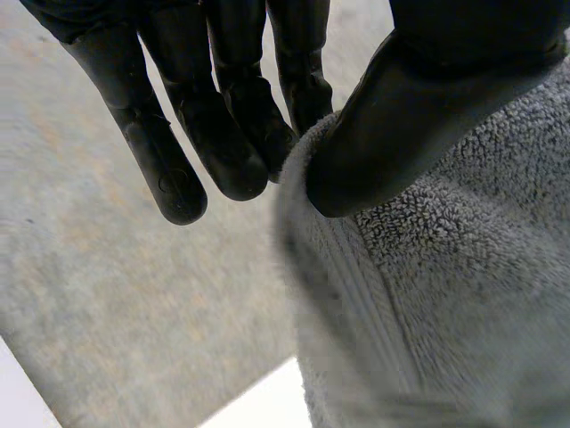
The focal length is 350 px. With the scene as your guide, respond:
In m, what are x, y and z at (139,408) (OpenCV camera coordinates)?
(-0.262, 0.344, 0.620)

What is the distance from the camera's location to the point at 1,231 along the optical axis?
0.585m

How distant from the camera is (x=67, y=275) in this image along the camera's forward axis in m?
0.605

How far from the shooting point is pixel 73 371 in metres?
0.597

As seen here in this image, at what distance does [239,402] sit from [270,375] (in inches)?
2.92

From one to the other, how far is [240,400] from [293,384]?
0.115 meters

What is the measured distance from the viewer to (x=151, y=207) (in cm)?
64.8

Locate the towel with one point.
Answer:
(445, 295)

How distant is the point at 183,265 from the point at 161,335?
0.133 metres

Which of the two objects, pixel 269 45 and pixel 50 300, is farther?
pixel 269 45

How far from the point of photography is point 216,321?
0.665 metres

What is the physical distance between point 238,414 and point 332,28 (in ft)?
2.639

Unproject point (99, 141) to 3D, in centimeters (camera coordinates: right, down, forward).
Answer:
(-33.9, -13.8, 63.2)

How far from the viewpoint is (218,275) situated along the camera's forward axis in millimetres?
671

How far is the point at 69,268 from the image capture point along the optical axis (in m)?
0.607

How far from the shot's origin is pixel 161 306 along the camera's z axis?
25.24 inches

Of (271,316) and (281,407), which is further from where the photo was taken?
(271,316)
